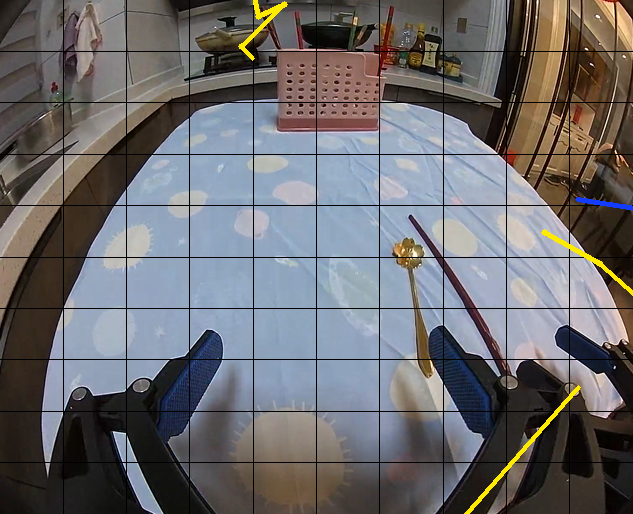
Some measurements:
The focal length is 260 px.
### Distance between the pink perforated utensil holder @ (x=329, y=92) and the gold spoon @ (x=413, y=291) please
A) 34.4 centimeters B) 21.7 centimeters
A) 34.4 centimeters

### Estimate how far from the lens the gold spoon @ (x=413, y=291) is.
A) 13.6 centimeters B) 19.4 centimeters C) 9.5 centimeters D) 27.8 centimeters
B) 19.4 centimeters

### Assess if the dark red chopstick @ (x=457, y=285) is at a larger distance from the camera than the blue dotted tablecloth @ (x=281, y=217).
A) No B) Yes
A) No

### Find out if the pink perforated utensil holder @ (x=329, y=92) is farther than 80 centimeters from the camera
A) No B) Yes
A) No

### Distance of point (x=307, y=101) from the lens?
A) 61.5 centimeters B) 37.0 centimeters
B) 37.0 centimeters

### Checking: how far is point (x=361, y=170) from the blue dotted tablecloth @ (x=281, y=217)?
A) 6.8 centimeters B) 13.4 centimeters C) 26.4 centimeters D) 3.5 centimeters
B) 13.4 centimeters

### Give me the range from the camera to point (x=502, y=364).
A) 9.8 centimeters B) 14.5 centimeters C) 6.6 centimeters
B) 14.5 centimeters

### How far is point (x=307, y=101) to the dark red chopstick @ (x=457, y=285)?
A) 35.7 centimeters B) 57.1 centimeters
A) 35.7 centimeters

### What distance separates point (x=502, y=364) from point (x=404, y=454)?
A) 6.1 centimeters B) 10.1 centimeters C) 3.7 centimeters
B) 10.1 centimeters

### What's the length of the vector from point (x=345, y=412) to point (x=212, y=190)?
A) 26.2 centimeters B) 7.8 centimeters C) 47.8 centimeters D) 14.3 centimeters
A) 26.2 centimeters

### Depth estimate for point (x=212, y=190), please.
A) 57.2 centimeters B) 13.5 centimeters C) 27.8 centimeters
C) 27.8 centimeters

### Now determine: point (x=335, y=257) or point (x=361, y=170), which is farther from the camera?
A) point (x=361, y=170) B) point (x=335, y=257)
A) point (x=361, y=170)

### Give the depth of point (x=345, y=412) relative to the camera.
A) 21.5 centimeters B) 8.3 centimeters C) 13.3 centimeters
C) 13.3 centimeters

